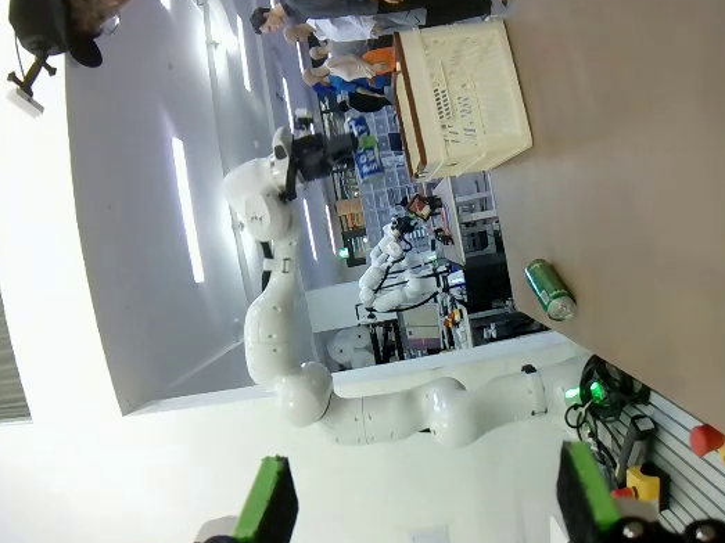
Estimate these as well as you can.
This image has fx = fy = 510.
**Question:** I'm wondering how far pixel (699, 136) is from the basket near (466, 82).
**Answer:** Approx. 0.50 meters.

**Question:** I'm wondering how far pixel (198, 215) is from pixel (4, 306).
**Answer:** Approx. 1.46 meters.

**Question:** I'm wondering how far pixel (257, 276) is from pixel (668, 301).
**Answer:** Approx. 3.87 meters.

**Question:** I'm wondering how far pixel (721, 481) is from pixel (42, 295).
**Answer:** Approx. 2.37 meters.

